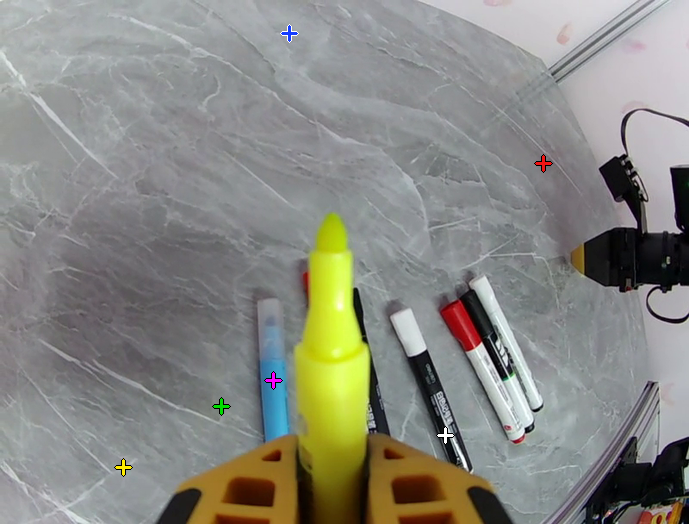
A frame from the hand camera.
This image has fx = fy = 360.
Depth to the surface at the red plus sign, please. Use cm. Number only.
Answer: 41.5
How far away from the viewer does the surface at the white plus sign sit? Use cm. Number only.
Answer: 23.0
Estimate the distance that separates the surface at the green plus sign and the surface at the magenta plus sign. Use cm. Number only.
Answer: 3.5
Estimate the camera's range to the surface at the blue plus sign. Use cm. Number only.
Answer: 28.8
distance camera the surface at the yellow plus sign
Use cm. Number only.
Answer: 15.3
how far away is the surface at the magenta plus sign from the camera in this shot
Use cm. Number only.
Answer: 19.4
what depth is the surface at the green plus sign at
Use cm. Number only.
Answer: 18.8
